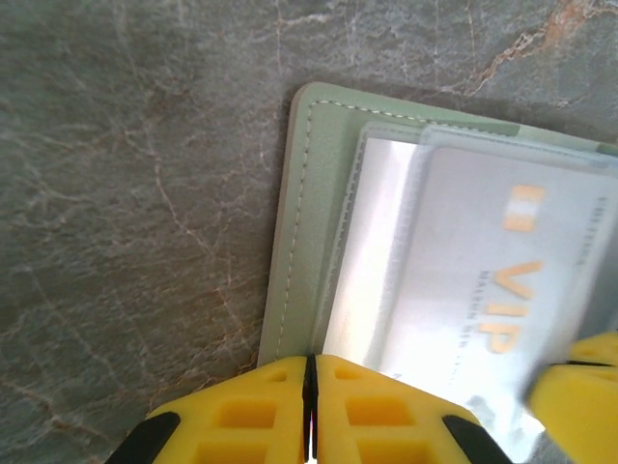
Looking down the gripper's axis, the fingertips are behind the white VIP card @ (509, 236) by 0.7 in.
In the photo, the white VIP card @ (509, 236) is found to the right of the gripper.
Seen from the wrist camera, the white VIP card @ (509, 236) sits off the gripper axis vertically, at 1.2 in up.
